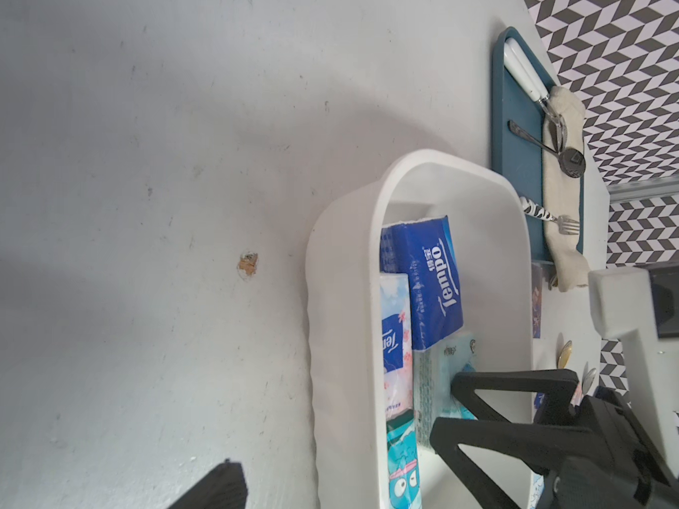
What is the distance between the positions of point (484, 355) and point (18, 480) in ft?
0.838

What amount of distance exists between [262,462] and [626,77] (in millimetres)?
661

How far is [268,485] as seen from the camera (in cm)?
16.4

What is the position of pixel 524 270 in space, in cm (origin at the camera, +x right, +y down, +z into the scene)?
(14.0, 1.1, 23.9)

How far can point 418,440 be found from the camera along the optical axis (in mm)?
209

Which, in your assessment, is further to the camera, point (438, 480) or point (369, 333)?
point (438, 480)

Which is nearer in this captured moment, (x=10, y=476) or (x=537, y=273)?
(x=10, y=476)

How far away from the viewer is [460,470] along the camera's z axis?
0.166 metres

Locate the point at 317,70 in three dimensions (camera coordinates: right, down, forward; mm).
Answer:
(-10, -93, 189)

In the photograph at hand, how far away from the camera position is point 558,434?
0.491 feet

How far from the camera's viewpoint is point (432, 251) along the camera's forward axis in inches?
8.32

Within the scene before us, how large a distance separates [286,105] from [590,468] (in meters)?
0.180

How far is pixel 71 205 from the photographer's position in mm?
123

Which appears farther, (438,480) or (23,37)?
(438,480)

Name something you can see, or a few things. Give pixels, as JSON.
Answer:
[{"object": "box", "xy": [346, 321]}]

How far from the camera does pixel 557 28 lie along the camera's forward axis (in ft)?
1.418

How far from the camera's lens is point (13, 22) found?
4.59 inches

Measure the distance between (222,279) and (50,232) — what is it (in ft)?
0.185
